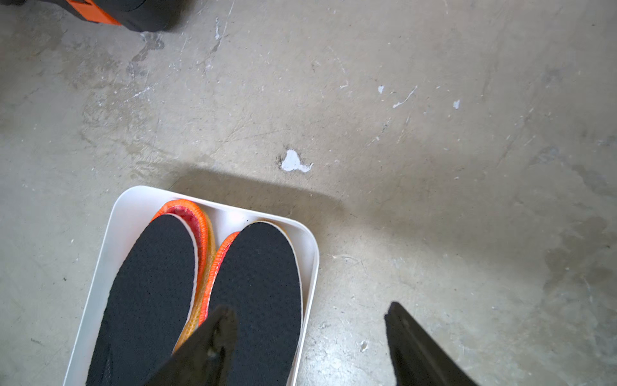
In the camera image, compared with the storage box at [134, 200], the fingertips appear lower.
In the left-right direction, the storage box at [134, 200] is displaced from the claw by 16 centimeters to the left.
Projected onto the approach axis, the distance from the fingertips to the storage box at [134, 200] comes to 11 centimeters.
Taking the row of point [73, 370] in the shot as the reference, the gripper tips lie above it.
